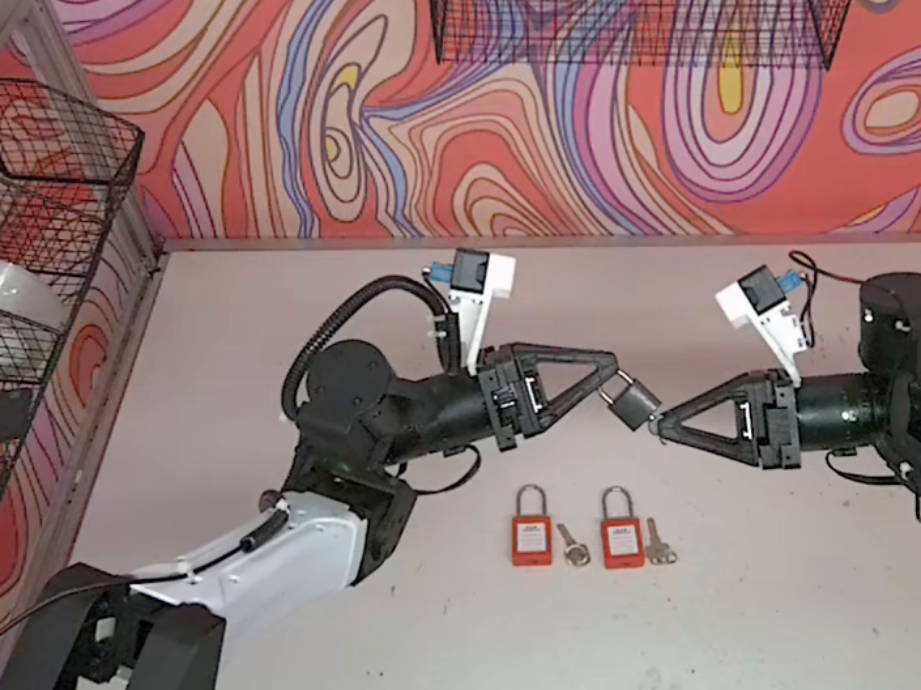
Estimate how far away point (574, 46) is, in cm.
108.4
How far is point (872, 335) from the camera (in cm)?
67.9
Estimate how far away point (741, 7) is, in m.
1.050
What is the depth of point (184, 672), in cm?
45.0
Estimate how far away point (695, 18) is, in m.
1.059
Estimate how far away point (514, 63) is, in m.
1.098
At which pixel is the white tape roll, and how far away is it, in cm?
(5, 292), 74.8 cm
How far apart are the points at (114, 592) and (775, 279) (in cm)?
48.7
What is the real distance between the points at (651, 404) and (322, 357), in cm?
25.1
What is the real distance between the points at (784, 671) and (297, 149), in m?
0.802
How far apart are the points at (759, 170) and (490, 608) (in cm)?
64.3
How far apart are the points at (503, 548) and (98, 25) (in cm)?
70.7
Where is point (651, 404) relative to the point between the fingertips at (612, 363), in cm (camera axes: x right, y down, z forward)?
3.1, 3.1, 0.6
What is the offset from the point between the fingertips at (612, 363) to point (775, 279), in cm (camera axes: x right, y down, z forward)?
12.3, -6.4, -0.9
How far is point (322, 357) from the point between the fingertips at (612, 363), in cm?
21.8
